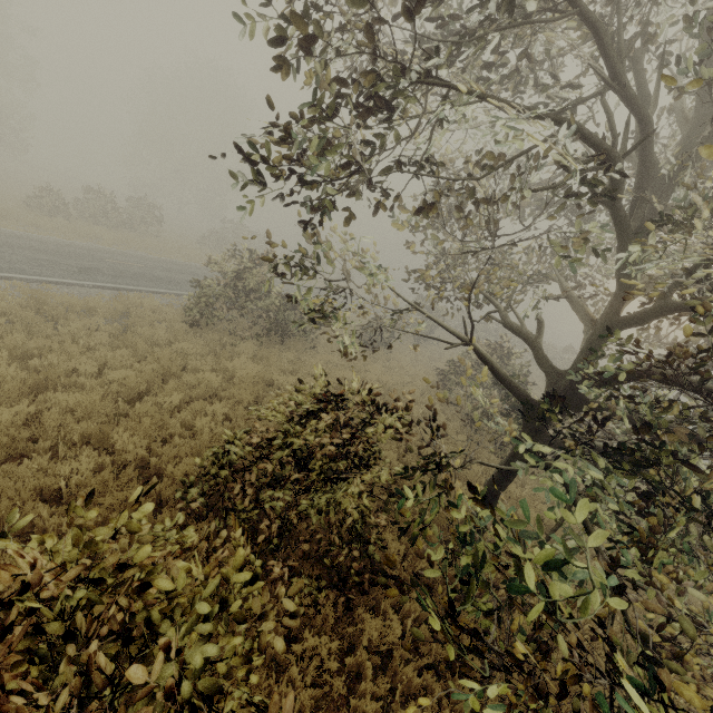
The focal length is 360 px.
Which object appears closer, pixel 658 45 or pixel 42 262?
pixel 658 45

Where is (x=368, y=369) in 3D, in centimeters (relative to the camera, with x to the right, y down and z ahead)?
(51, 56, 1548)

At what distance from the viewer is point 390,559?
374 centimetres

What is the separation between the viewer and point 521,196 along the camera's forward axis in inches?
169

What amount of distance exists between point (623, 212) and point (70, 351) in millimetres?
10927

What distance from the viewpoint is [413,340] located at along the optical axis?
2508cm

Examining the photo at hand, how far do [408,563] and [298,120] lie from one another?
21.2 feet

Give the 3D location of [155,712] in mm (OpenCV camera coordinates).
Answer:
(-885, 1566, 1568)

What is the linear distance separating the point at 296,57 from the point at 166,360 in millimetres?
7706

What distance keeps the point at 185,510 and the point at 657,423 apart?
20.2 ft

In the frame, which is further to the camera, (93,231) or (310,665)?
(93,231)

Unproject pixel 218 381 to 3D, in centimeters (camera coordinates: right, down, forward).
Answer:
(-360, 66, 933)

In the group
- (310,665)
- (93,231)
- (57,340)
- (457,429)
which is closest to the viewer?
(310,665)

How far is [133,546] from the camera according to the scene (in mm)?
2605

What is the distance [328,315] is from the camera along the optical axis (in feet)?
23.3

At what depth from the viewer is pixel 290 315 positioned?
14.2m

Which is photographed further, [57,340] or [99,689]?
[57,340]

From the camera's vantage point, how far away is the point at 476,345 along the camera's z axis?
6074 millimetres

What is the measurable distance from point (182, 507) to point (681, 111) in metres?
10.3

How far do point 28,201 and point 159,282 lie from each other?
12300 millimetres

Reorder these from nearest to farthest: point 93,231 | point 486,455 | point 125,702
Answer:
1. point 125,702
2. point 486,455
3. point 93,231

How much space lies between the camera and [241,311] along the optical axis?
13.6 metres

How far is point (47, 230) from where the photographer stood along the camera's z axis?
63.5 feet
